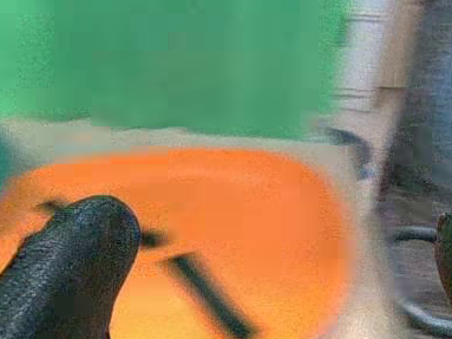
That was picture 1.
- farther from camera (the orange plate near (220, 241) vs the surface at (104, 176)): surface at (104, 176)
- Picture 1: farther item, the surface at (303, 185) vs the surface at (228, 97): surface at (228, 97)
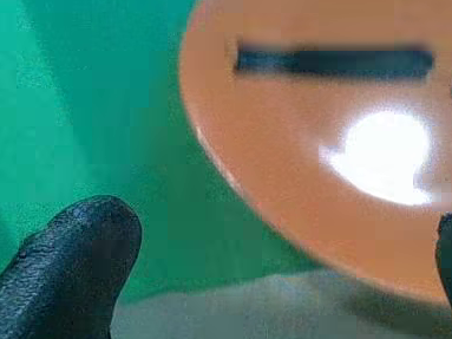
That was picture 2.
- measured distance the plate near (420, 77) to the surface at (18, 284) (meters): 0.215
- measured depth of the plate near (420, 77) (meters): 0.232
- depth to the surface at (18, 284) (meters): 0.068
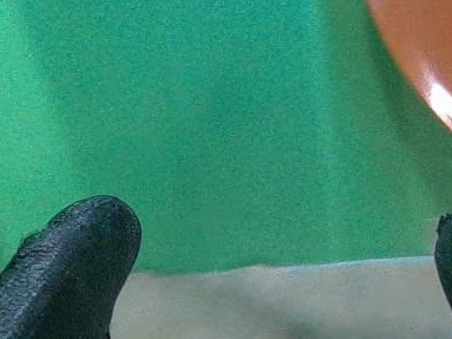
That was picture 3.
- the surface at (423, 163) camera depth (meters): 0.293
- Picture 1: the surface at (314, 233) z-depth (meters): 0.311
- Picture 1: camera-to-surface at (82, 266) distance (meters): 0.074
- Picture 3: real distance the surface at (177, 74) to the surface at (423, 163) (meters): 0.160
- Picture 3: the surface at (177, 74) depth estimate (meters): 0.290
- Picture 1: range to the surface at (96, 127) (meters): 0.450
